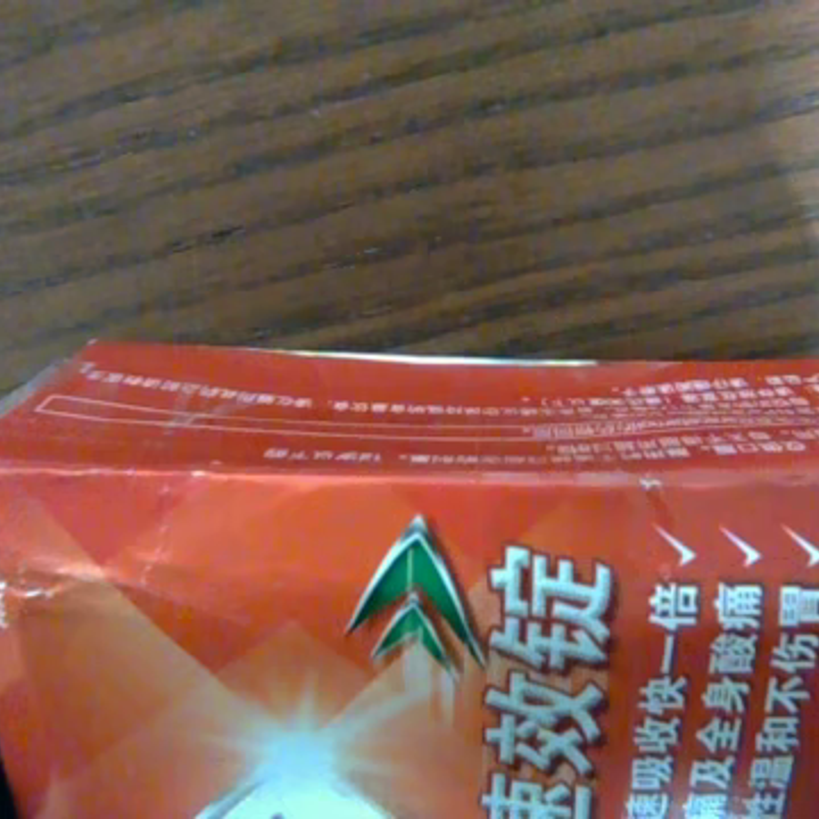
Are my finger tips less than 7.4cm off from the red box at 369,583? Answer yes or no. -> yes
